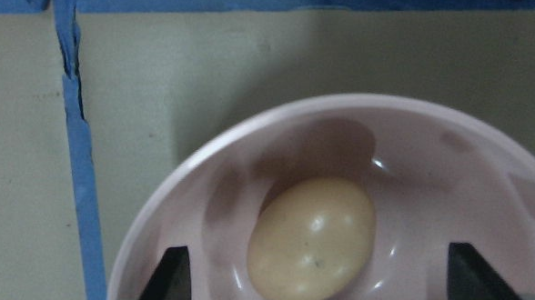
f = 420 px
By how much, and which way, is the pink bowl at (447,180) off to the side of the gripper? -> About 5.6 centimeters to the right, I think.
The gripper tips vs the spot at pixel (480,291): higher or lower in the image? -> In the image, the gripper tips appear higher than the spot at pixel (480,291).
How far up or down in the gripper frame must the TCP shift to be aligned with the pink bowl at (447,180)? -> You'd move 2.4 centimeters up.
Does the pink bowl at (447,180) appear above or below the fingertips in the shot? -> In the shot, the pink bowl at (447,180) is above the fingertips.
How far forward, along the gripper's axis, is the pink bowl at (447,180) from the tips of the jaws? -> Close to 1.8 centimeters.
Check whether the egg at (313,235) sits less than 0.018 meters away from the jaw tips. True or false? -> true
